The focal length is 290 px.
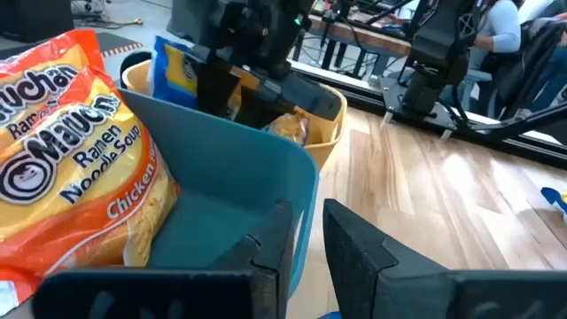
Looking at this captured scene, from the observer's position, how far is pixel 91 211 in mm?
146

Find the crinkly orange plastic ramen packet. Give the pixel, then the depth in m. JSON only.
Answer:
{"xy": [76, 151], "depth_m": 0.145}

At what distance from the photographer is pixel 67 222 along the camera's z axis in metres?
0.135

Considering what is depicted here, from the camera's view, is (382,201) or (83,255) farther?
(382,201)

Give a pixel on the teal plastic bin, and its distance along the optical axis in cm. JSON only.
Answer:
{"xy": [232, 185], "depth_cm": 23.9}

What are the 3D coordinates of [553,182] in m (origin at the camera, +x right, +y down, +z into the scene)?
(0.432, 0.032, 0.458)

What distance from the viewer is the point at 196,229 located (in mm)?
226

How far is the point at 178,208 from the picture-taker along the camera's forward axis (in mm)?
236

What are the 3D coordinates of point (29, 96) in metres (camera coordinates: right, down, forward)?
(-0.133, -0.034, 0.148)

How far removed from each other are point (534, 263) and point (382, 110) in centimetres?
31.3

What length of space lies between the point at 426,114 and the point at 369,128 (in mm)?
121

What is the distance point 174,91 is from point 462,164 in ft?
1.372

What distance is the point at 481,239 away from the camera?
0.991 ft

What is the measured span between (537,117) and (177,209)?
0.576 m

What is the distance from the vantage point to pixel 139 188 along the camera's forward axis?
0.176m

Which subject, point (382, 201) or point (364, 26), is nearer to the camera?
point (382, 201)

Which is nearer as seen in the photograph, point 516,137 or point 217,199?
point 217,199

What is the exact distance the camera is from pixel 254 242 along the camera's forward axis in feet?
0.229

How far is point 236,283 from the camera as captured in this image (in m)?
0.034
